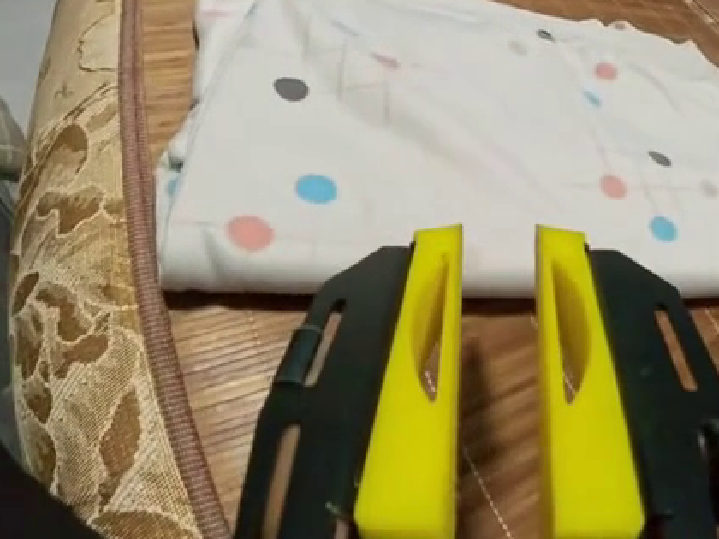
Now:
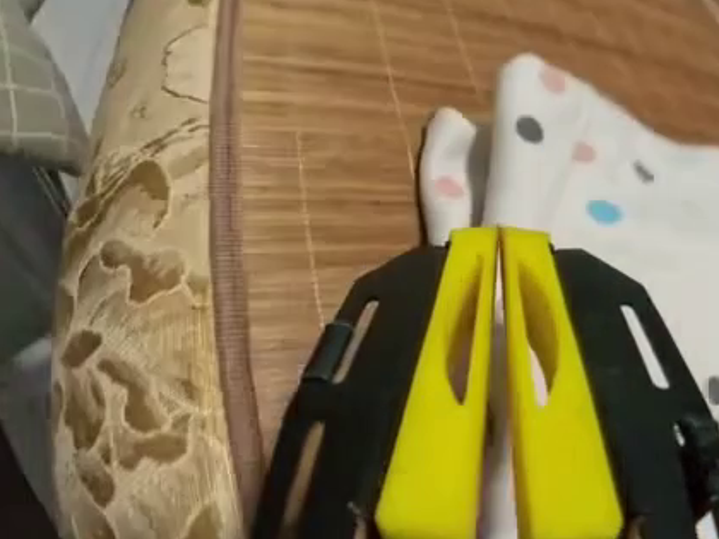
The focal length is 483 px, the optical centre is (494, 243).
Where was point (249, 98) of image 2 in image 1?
[151, 58]
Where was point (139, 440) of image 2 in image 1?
[69, 348]
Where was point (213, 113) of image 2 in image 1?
[121, 75]
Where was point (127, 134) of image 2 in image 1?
[53, 111]
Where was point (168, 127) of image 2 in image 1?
[85, 95]
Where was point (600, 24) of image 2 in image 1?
out of view
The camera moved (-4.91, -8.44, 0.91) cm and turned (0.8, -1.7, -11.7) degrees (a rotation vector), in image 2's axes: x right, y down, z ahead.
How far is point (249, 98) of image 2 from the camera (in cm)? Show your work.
Same point in image 1: (151, 58)
Lens distortion: too large to triangulate
Depth: about 29.5 cm
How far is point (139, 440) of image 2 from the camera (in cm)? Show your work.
Same point in image 1: (69, 348)
Lens distortion: too large to triangulate
Depth: about 18.8 cm
